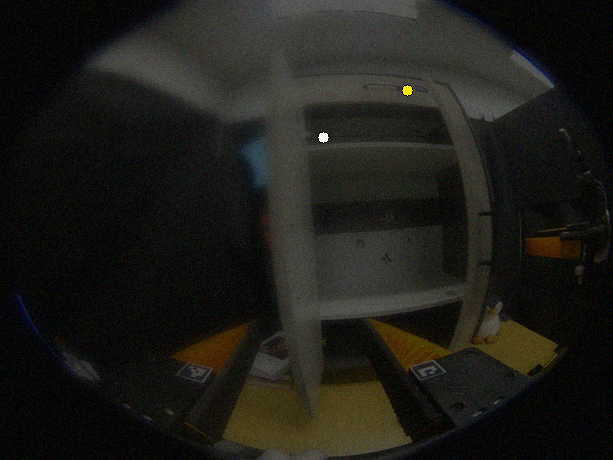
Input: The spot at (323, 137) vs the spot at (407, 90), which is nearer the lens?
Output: The spot at (407, 90) is closest.
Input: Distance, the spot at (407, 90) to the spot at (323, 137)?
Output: I'd say 35.3 cm.
